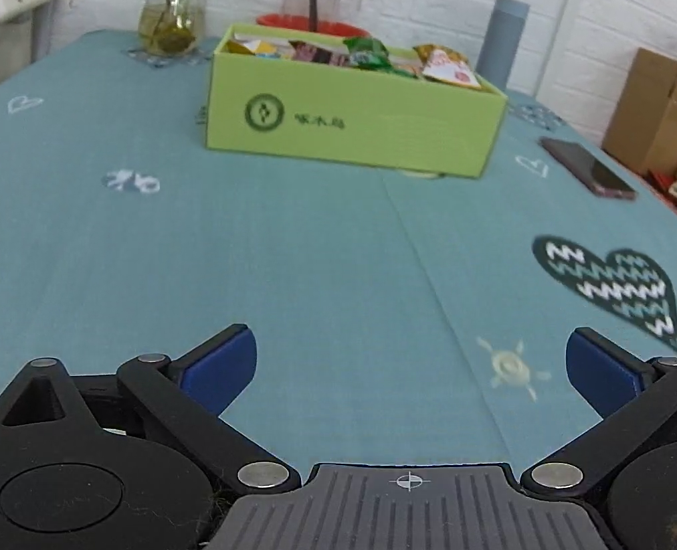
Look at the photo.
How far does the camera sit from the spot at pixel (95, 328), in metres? That's 0.247 m.
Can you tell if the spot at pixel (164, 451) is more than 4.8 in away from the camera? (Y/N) N
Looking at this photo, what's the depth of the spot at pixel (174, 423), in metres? Estimated at 0.079 m.
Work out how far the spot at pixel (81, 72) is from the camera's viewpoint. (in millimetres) Depth: 548 mm.
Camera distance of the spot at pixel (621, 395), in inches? 3.9 in, roughly.
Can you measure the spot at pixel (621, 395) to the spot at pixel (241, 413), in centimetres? It's about 17.4 cm.
